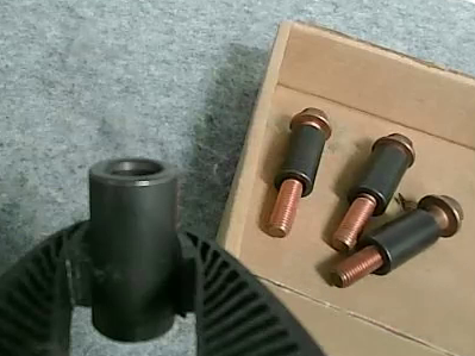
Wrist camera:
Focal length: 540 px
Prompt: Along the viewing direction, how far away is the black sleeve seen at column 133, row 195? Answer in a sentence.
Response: The distance from the camera to the black sleeve seen at column 133, row 195 is 10.7 centimetres.

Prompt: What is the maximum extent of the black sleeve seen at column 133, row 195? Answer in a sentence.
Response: The physical length of the black sleeve seen at column 133, row 195 comes to roughly 3.9 centimetres.

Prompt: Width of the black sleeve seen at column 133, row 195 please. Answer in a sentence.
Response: Measured across, the black sleeve seen at column 133, row 195 comes to 2.2 centimetres.

